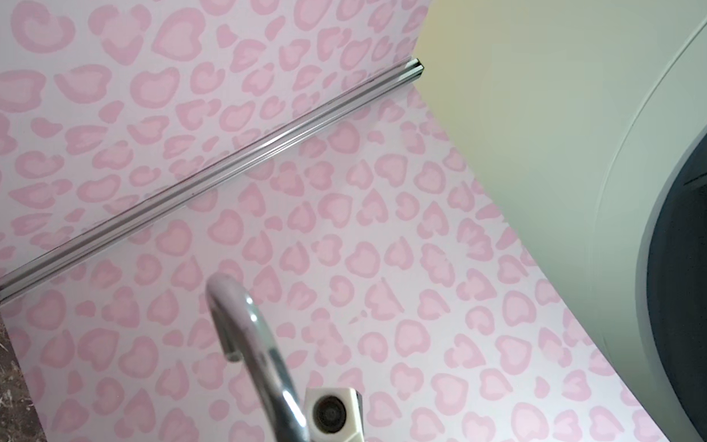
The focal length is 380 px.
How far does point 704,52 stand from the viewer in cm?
150.0

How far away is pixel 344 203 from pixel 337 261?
0.395ft

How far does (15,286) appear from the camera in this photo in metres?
0.602

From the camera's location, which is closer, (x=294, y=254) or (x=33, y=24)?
(x=33, y=24)

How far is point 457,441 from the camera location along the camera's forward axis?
71.4 cm

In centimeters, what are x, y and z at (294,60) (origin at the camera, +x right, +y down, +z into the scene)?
(-10.8, -25.6, 68.3)

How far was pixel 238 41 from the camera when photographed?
56.6 cm

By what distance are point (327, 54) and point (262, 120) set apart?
0.164 meters

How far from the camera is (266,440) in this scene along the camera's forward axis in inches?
25.33

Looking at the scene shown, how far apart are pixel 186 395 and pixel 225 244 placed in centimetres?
27.7

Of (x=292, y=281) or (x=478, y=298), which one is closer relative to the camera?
(x=292, y=281)

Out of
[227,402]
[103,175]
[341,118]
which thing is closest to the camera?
[103,175]

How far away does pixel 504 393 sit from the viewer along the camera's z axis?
2.501 feet

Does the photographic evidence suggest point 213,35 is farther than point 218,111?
No

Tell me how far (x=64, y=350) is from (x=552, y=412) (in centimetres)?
92.1

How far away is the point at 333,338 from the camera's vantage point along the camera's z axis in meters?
0.728

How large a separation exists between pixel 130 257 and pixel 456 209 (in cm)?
68.1

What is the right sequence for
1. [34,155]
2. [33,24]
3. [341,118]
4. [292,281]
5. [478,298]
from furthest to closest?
[341,118], [478,298], [292,281], [34,155], [33,24]

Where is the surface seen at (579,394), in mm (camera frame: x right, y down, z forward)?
(427, 318, 791)

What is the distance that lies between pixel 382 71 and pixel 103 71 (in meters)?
0.596

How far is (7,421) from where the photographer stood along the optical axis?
44.7cm

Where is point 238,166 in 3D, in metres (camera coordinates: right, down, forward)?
(-0.240, -0.102, 0.773)

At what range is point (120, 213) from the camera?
684 mm
